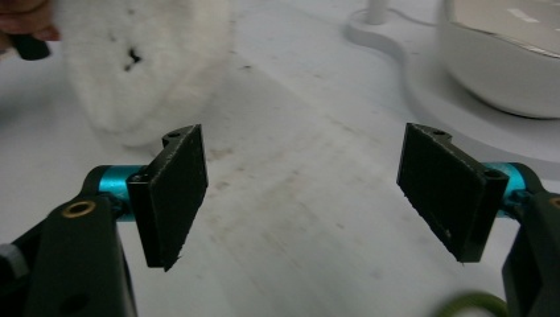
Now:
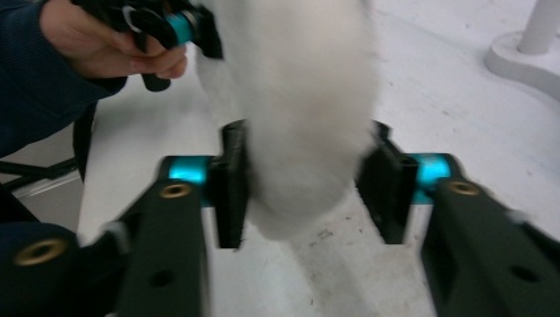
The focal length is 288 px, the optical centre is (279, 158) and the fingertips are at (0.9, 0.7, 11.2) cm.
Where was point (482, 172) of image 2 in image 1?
[344, 116]
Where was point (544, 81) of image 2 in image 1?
[384, 44]
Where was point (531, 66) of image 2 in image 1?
[375, 34]
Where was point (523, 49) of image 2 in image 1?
[370, 21]
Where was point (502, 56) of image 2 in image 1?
[356, 28]
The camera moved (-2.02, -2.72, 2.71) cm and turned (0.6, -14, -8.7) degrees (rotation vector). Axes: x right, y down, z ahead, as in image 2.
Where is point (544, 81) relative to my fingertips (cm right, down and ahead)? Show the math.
Same point in image 1: (384, 44)
Lens distortion: small
Without the rotation = (384, 44) rotated by (-0.6, 14, 8.7) degrees = (492, 57)
Shift in x = 492 - 544 = -52 px
Pixels from centre = 492 - 279 = 213 px
Depth = (focal length * move right - pixels from centre * move ahead) / shift = (288 * (-2.02) - 213 * 2.71) / (-52) = (-581.76 - 577.23) / (-52) = -1158.99 / (-52) = 22.3 cm
Right of the camera ~ 20.7 cm
Down from the camera ~ -6.0 cm
From the fingertips = (right, down, depth) - fingertips = (20.7, -6.0, 22.3) - (0.9, 0.7, 11.2) = (19.8, -6.7, 11.1) cm
Between the fingers? no
